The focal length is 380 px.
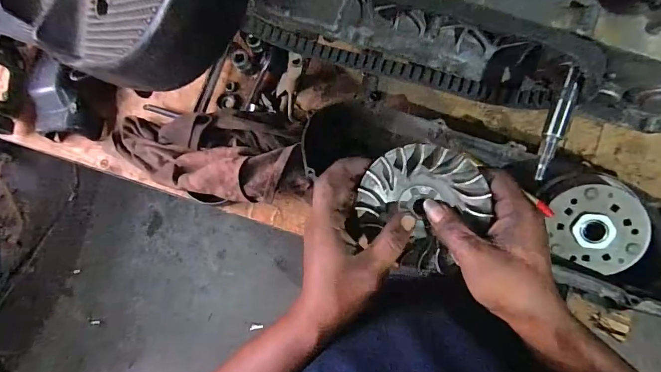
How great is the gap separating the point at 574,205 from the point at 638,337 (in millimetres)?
985

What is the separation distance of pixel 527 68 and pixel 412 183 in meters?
0.18

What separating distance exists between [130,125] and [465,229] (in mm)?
567

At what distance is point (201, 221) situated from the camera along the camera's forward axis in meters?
1.39

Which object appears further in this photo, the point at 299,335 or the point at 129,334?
the point at 129,334

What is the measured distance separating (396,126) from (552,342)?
34.3cm

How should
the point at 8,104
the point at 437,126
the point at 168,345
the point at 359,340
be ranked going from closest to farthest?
the point at 359,340, the point at 437,126, the point at 8,104, the point at 168,345

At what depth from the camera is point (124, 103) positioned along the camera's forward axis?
26.38 inches

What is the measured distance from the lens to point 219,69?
0.65 m

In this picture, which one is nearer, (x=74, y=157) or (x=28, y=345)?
(x=74, y=157)

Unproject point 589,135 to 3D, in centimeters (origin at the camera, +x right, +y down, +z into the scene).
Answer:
(37.2, -7.3, 55.2)

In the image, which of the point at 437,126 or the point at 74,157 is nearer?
the point at 437,126

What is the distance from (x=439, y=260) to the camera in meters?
0.33

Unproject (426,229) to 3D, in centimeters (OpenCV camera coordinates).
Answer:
(8.4, 3.8, 33.8)

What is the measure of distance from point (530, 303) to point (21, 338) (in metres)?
1.80

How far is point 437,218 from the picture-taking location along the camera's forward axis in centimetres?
32.0

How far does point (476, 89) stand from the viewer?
390mm

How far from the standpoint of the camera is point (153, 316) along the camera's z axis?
4.528 feet

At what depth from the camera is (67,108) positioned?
64.0 cm

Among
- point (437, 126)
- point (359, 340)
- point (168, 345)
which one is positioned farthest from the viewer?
point (168, 345)

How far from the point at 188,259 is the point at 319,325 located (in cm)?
118.1

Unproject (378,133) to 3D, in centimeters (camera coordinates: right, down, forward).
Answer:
(7.2, -7.8, 57.3)

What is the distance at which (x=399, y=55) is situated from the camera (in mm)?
399
